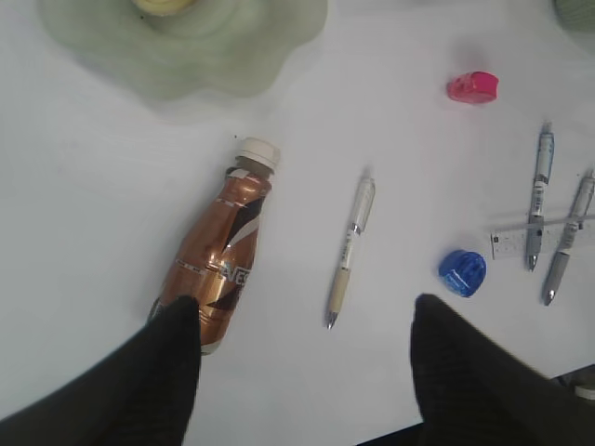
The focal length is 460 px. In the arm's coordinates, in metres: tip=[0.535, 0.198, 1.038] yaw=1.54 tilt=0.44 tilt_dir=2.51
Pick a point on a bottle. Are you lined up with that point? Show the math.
Bottle: at (218, 256)
Going straight down, the gripper lands at: (224, 249)
Error right in the image: about -0.005 m
Error up in the image: about -0.005 m
Image right, in the arm's axes = (cos(yaw), sin(yaw)) = (cos(1.54), sin(1.54)) = (0.031, 1.000)
Image up, in the arm's axes = (-sin(yaw), cos(yaw)) = (-1.000, 0.031)
Move = error right * image right + error up * image up = -0.005 * (0.031, 1.000) + (-0.005) * (-1.000, 0.031) = (0.005, -0.005) m
New position = tip + move = (0.535, 0.198) + (0.005, -0.005) = (0.540, 0.193) m
Length of the move = sqrt(0.005^2 + (-0.005)^2) = 0.007 m
Lined up (within 0.02 m)? 0.007 < 0.02, so yes
